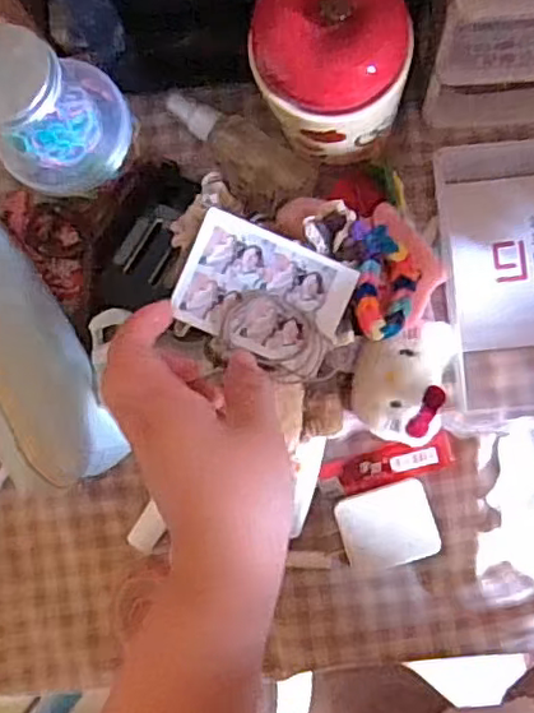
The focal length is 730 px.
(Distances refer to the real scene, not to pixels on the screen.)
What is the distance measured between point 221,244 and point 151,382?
103 millimetres

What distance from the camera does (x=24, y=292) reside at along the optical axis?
457mm

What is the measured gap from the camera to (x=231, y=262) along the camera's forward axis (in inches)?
15.58

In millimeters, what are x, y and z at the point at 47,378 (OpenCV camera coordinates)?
(-130, 12, 443)

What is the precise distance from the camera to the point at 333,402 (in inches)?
17.22

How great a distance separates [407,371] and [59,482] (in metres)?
0.22

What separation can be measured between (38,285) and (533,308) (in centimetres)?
31.6

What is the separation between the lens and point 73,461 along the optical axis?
444 millimetres

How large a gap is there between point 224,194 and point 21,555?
10.78 inches

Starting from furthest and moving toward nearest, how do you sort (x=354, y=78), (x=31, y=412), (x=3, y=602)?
(x=3, y=602), (x=31, y=412), (x=354, y=78)

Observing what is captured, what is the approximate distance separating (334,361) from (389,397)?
0.130 feet

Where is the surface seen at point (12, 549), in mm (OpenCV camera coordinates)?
(-168, 126, 501)

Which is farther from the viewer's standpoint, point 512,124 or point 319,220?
point 512,124

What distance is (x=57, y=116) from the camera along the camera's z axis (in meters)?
0.41

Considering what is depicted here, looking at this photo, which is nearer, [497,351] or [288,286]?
[288,286]

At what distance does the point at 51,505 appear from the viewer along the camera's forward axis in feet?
1.63

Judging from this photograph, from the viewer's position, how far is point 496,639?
1.424 feet

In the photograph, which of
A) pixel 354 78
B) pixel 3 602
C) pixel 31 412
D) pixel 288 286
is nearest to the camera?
pixel 354 78

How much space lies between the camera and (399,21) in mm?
339

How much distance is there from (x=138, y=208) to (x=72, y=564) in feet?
0.78

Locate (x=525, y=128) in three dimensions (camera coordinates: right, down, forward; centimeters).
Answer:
(17.1, -15.0, 46.7)

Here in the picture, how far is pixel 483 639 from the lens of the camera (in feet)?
1.43
